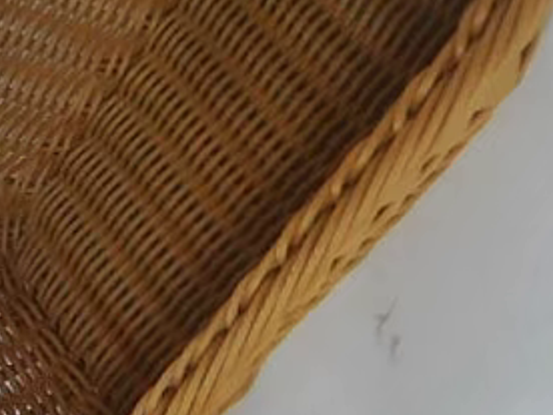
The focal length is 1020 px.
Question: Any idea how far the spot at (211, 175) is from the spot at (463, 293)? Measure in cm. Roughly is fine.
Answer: Estimated: 10 centimetres.

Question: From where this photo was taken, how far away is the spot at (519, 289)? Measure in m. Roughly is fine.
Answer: The spot at (519, 289) sits about 0.31 metres away.

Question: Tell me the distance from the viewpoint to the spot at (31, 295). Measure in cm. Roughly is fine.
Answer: It's about 42 centimetres away.

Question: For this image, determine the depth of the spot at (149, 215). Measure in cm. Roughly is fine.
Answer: Looks like 39 centimetres.

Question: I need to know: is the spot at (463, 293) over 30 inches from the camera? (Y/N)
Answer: N

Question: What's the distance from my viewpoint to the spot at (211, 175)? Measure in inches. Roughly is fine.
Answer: Its depth is about 15 inches.

